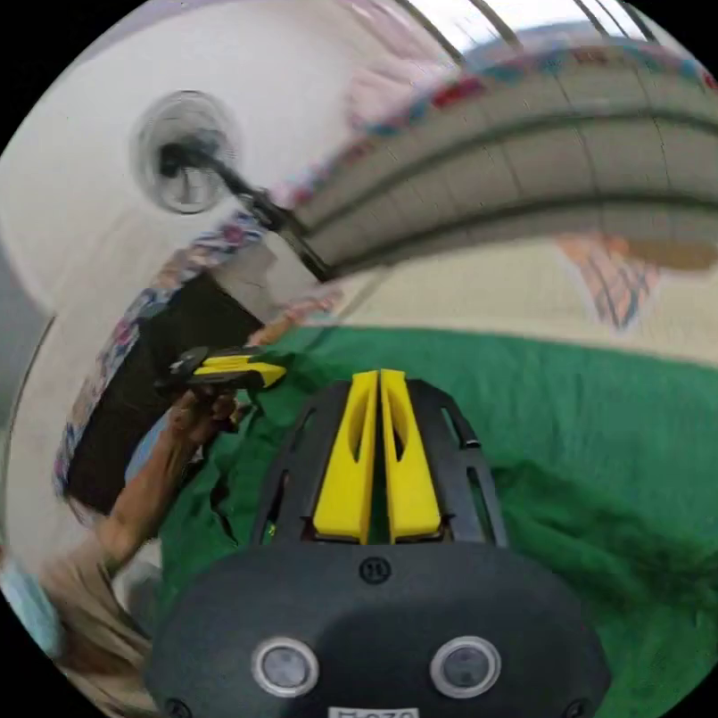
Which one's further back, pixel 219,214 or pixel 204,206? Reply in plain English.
Pixel 219,214 is the more distant one.

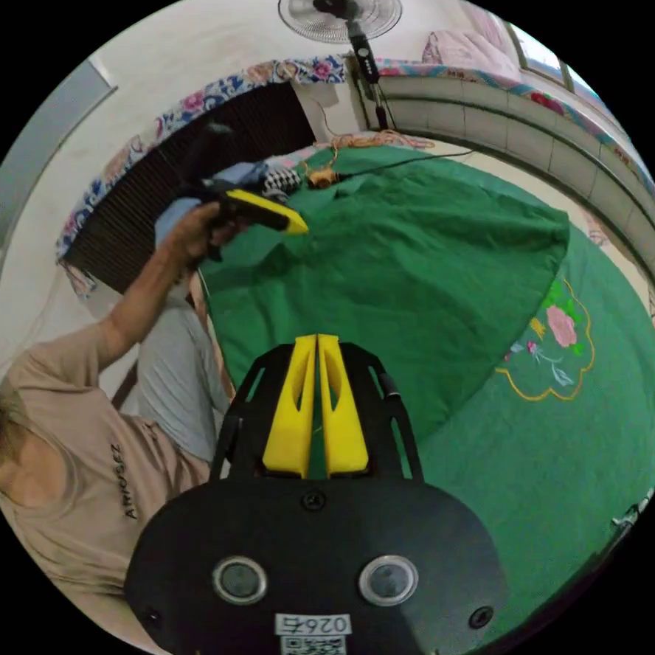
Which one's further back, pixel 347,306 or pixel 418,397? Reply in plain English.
Pixel 347,306 is the more distant one.

